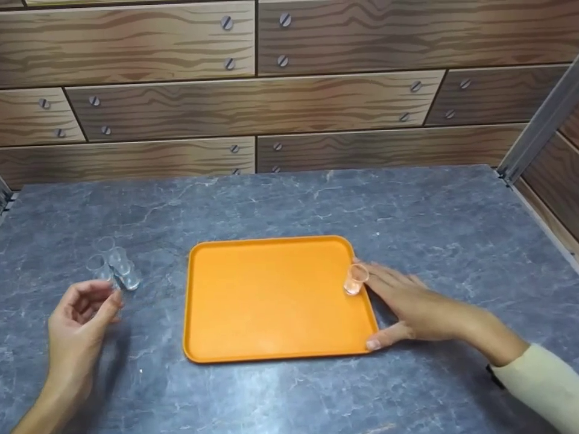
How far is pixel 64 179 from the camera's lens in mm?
699

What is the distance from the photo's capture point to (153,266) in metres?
0.582

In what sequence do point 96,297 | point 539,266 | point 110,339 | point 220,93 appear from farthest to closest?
point 539,266 > point 220,93 > point 110,339 > point 96,297

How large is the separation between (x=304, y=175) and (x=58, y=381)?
592 mm

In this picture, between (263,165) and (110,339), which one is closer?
(110,339)

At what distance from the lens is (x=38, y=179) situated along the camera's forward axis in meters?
0.688

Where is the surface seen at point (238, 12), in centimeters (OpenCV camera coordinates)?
(-8.1, -32.3, 50.5)

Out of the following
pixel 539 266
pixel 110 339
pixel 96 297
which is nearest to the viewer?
pixel 96 297

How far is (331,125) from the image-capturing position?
701 mm

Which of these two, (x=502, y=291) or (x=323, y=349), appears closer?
(x=323, y=349)

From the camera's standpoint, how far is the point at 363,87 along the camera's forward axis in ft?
2.121

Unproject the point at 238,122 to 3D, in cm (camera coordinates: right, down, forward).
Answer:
(-10.4, -19.2, 65.6)

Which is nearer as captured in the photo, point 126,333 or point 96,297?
point 96,297

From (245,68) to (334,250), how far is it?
0.368 m

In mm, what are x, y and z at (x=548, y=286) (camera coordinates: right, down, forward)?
(441, 118, 638)

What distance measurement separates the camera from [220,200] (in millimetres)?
698

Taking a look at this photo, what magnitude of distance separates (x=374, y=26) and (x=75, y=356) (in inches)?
25.50

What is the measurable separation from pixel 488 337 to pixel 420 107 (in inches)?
17.63

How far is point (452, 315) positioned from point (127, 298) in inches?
19.55

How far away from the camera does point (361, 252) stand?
0.648 metres

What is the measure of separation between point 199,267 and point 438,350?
0.405 metres

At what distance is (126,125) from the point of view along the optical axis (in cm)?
62.0

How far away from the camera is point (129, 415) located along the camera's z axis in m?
0.432
